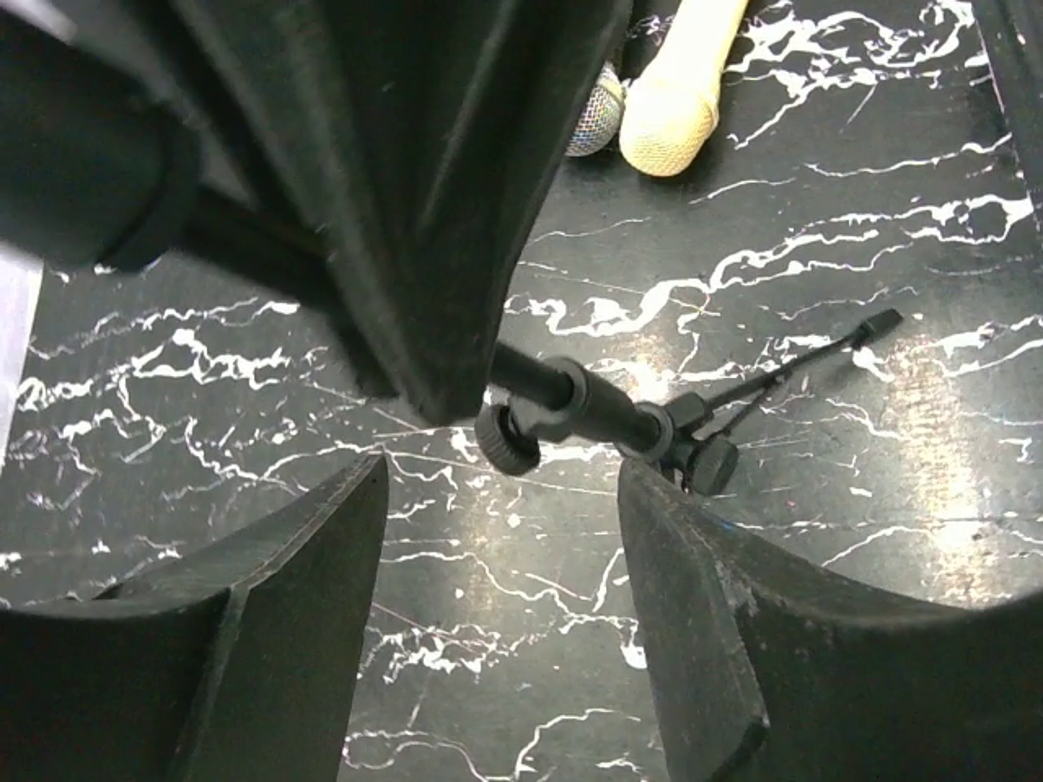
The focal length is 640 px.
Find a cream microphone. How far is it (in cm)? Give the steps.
Location: (675, 98)
Edges: (642, 74), (719, 93)
Apparent size = sqrt((719 - 642)^2 + (93 - 74)^2) = 79 px
Actual size: about 4.1 cm
Depth = focal length * actual size / apparent size = 640 * 4.1 / 79 = 33.2 cm
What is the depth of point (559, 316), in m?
0.362
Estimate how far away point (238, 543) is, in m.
0.092
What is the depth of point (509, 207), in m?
0.109
